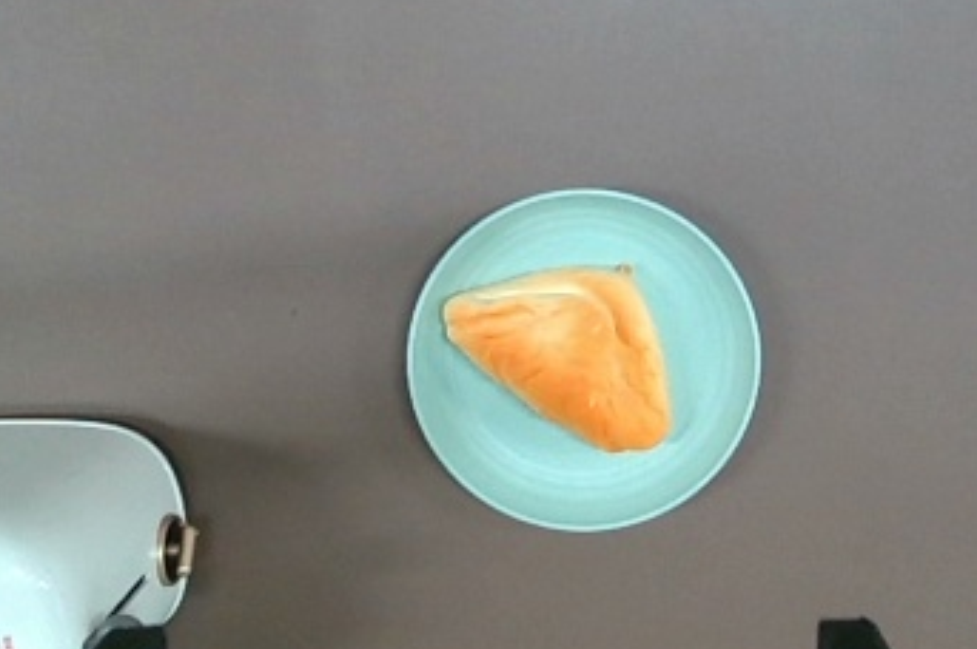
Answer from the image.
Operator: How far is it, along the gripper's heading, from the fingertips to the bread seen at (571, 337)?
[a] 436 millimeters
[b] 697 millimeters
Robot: a
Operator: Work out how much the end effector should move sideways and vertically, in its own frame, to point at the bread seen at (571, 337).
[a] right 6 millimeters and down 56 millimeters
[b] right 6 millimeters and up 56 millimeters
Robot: a
